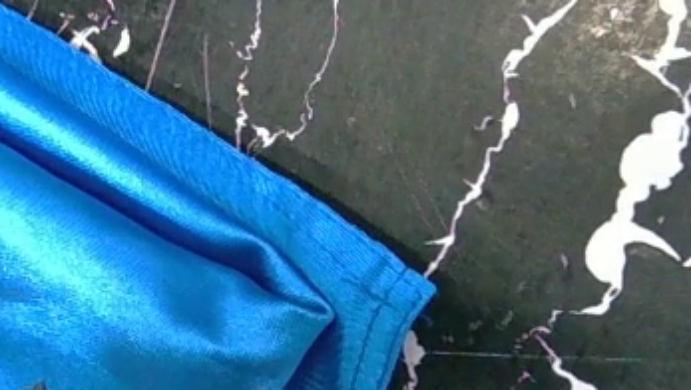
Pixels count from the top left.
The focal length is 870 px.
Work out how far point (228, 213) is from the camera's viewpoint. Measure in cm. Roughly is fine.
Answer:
Point (228, 213) sits about 17 cm away.
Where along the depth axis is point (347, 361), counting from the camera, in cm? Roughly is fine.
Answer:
17 cm or so.
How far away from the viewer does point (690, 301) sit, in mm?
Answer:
About 149 mm from the camera.
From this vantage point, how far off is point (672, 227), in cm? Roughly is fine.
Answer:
Depth: 15 cm.
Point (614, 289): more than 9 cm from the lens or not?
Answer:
Yes.
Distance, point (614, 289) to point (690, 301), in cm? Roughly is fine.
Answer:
Just about 1 cm.
